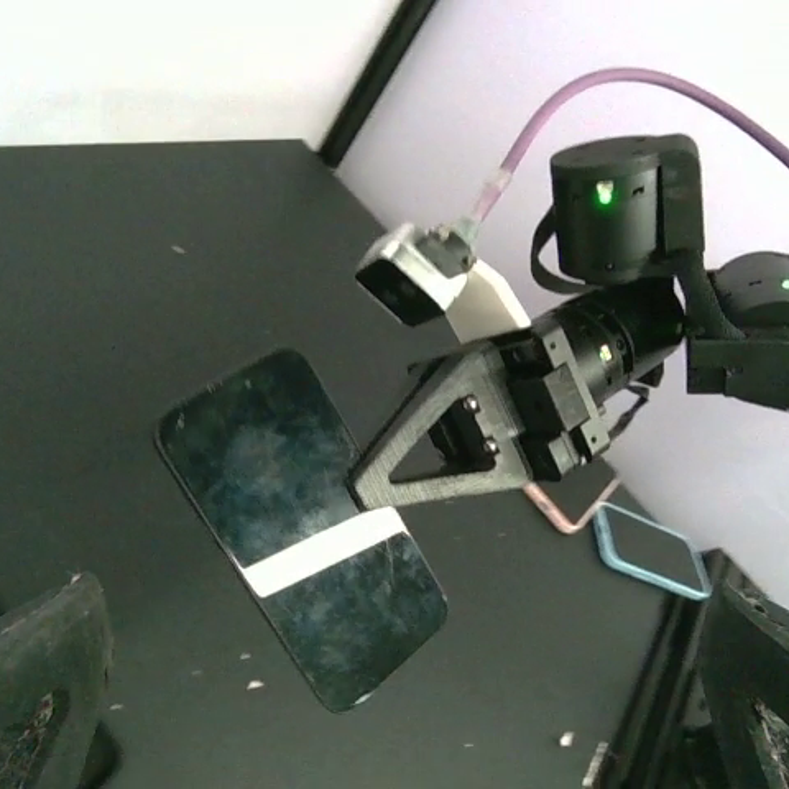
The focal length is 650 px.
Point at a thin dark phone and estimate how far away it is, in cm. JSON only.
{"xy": [260, 451], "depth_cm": 25.9}
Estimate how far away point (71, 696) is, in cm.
8.5
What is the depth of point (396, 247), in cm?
28.6
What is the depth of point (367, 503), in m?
0.27
